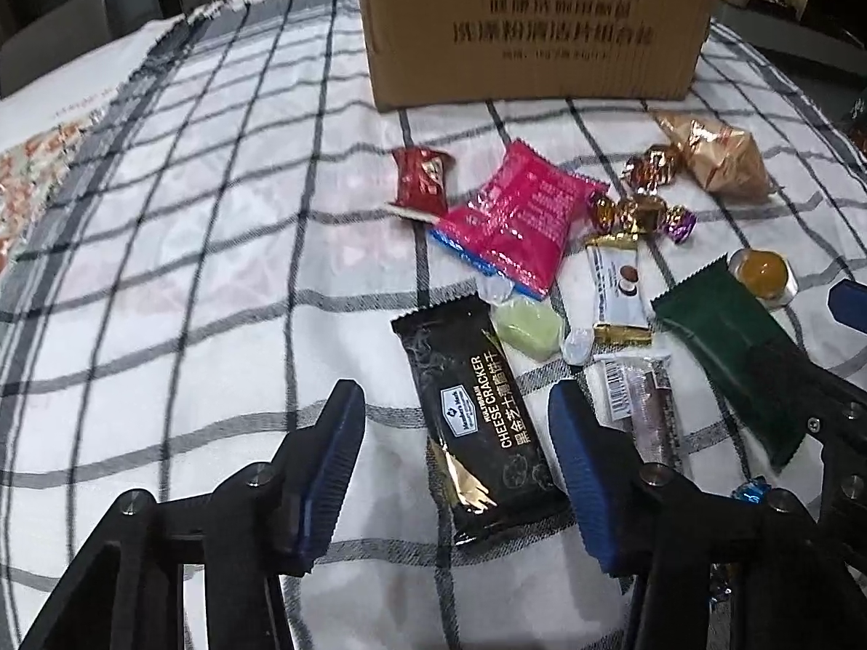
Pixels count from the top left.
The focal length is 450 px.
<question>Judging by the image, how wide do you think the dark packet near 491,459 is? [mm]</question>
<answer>I'd say 35 mm.</answer>
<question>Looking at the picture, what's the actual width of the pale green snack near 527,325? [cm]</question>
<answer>That'd be about 2.9 cm.</answer>
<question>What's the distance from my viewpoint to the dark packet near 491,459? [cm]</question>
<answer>I'd say 14.0 cm.</answer>
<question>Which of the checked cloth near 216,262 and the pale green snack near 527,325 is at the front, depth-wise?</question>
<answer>It looks like the pale green snack is nearer.</answer>
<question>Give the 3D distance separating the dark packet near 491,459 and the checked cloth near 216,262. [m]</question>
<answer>I'd say 0.164 m.</answer>
